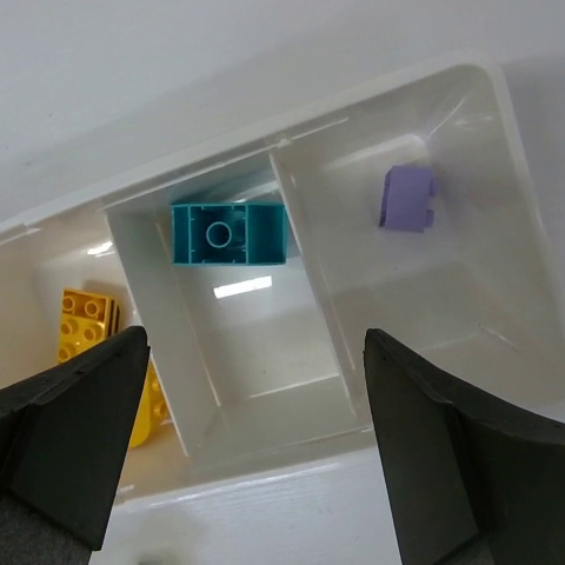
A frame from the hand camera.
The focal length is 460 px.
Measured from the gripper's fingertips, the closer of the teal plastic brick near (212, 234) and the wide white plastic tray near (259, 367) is the teal plastic brick.
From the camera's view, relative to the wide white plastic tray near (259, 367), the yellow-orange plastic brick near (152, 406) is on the left.
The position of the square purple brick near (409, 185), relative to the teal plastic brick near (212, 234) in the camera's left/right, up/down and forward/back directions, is 9.8 cm right, 2.4 cm up and 1.0 cm back.
